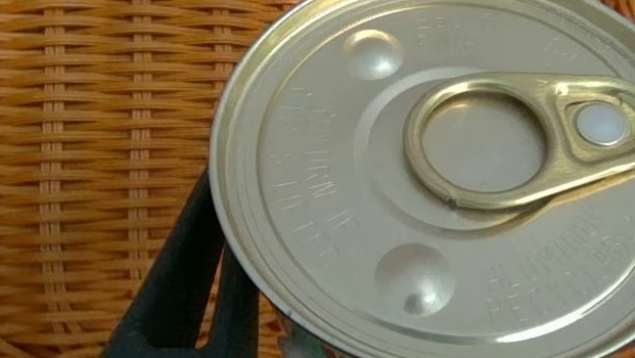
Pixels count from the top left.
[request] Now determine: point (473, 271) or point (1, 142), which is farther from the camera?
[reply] Point (1, 142), I'd say.
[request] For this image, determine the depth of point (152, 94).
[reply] The camera is 20.8 cm from point (152, 94).
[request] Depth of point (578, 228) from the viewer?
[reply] That's 8.6 cm.
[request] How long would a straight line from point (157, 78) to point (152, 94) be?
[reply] Straight line: 0.6 cm.
